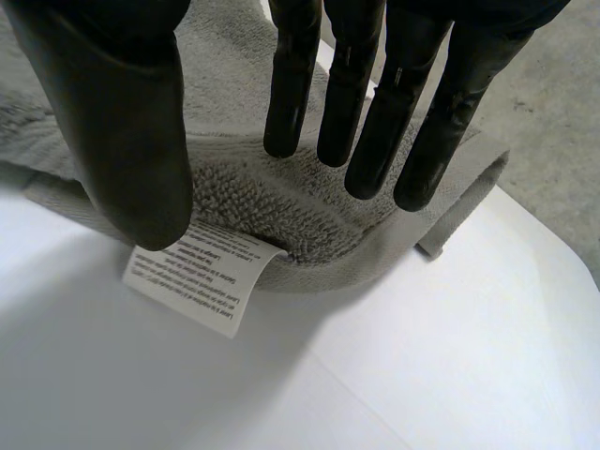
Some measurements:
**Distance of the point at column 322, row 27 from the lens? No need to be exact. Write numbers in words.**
Sixty-two centimetres

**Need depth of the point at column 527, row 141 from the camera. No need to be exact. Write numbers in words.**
Fifty-six centimetres

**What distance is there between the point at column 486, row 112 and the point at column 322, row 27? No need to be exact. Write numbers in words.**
Thirty centimetres

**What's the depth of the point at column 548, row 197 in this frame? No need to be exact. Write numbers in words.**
Fifty-seven centimetres

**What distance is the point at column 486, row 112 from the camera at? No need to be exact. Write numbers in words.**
Fifty-seven centimetres

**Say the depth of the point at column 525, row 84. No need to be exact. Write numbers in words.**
Fifty-three centimetres

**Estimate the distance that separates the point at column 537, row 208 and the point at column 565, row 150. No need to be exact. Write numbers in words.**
Ten centimetres

